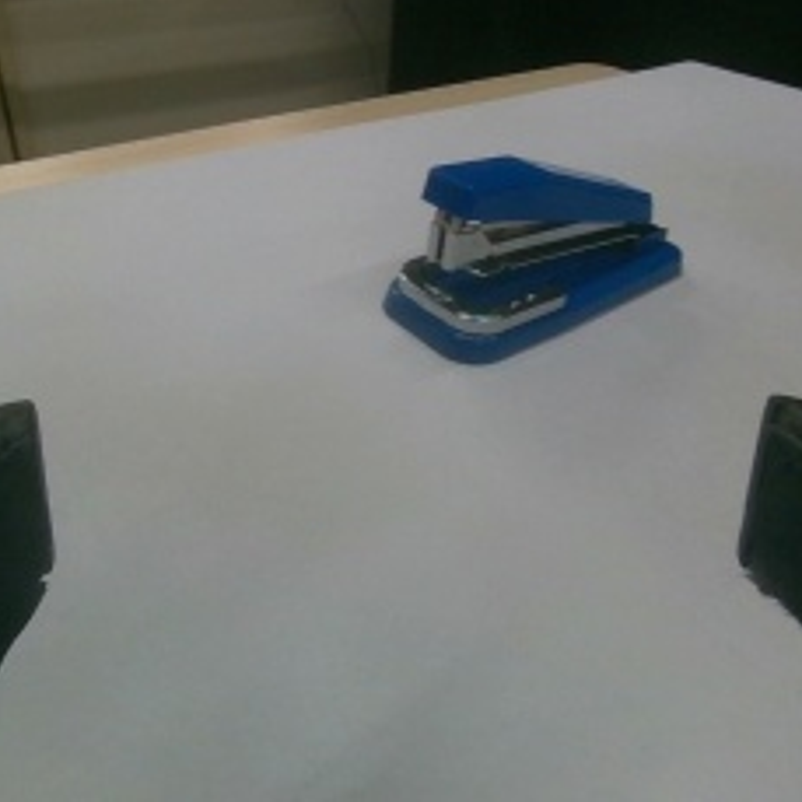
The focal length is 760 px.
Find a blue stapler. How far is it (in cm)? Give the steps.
Position in the image: (548, 250)
Edge pixels: (387, 302), (627, 188)
Span in the image = sqrt((627 - 387)^2 + (302 - 188)^2) = 266 px
True span: about 10.7 cm
Distance from the camera = focal length * true span / span in the image = 760 * 10.7 / 266 = 30.6 cm
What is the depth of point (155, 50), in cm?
150.1
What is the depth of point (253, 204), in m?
0.382
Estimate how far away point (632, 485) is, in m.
0.227
